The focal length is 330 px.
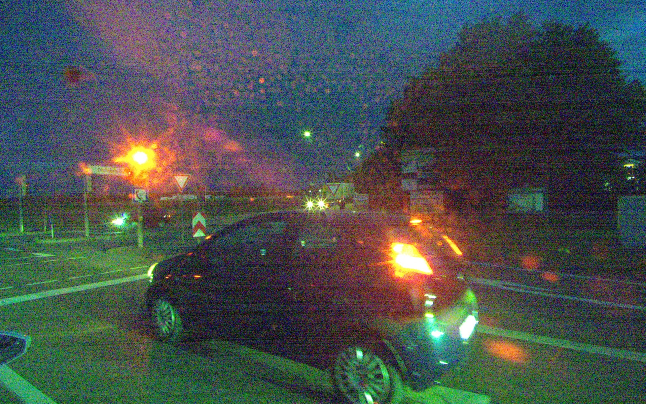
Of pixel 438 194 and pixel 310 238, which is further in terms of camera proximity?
pixel 438 194

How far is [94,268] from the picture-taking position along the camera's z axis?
859 cm

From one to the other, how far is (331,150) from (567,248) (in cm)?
2132

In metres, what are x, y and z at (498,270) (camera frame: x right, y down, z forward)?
(4.34, 1.48, 8.16)

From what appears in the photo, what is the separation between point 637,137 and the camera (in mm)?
16560

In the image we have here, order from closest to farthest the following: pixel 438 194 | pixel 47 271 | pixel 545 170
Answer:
pixel 47 271, pixel 545 170, pixel 438 194

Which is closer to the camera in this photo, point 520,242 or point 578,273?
point 578,273

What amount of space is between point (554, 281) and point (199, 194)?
4095 cm

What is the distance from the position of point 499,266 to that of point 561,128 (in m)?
15.4

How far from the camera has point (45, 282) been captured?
6824 millimetres

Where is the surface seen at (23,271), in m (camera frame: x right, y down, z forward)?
(-7.39, 1.50, 8.15)

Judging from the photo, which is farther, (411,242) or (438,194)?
(438,194)

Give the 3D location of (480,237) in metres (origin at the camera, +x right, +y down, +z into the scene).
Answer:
(6.94, 1.25, 14.54)

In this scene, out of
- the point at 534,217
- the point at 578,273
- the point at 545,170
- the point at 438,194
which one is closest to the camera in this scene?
the point at 578,273

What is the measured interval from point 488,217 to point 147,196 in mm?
17177

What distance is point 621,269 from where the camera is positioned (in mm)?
7622

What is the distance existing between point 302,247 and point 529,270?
24.4 ft

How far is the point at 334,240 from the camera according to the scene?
2.78 m

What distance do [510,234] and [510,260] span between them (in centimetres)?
778

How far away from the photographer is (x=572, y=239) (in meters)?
13.6

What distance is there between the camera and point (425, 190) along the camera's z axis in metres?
25.4

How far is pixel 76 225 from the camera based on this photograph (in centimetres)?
2898

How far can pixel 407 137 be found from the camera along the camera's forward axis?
88.7 feet
